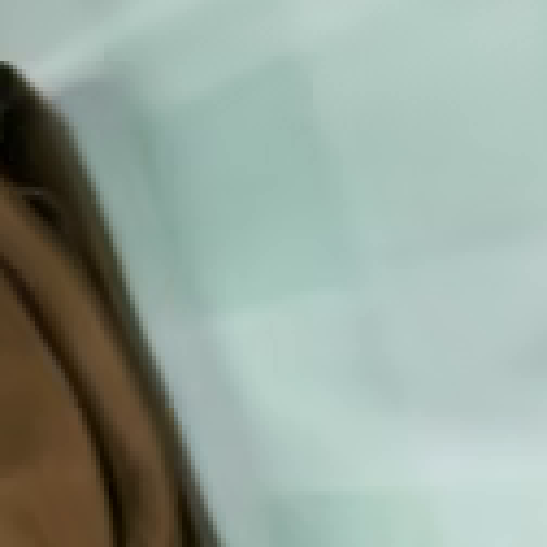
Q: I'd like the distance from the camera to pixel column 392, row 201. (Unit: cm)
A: 18.1 cm.
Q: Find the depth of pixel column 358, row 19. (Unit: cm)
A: 17.4 cm.
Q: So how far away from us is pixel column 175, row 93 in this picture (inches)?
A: 7.8 in.
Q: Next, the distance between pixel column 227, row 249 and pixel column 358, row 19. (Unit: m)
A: 0.052 m.
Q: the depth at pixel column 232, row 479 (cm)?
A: 22.2 cm.
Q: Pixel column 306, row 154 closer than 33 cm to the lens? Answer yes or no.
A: Yes.
